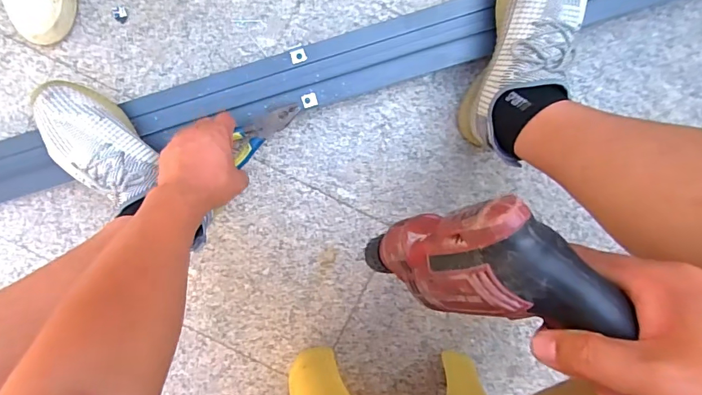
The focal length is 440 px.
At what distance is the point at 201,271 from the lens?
0.701 meters

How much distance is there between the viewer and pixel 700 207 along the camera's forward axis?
1.207 ft

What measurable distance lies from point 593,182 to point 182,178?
42.1 cm

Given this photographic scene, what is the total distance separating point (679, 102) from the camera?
749 mm

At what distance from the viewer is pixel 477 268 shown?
300mm

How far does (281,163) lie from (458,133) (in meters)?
0.283

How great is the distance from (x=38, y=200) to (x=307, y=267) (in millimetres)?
447

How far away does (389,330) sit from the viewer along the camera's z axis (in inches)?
29.13

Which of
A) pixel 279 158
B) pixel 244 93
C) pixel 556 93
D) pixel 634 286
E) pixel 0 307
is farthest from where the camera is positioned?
pixel 279 158

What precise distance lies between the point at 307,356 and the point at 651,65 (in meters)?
0.706

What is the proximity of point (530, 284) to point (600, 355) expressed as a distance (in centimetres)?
4.8

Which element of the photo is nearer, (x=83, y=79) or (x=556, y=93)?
(x=556, y=93)

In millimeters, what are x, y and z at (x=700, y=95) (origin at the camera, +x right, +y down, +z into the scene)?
(550, -164, 754)

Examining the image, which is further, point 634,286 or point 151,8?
point 151,8

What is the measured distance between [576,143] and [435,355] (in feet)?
1.378

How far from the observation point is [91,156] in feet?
1.793

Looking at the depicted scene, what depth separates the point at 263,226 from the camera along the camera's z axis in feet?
2.310

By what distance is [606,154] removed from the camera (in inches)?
18.04

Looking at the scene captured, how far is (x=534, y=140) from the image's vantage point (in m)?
0.547

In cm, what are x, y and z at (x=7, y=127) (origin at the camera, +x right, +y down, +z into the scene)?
(-54.6, -11.2, 65.6)

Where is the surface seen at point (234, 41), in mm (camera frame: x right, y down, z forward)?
(-183, -244, 672)

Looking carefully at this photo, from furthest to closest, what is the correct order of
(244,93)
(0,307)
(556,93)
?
(244,93)
(556,93)
(0,307)
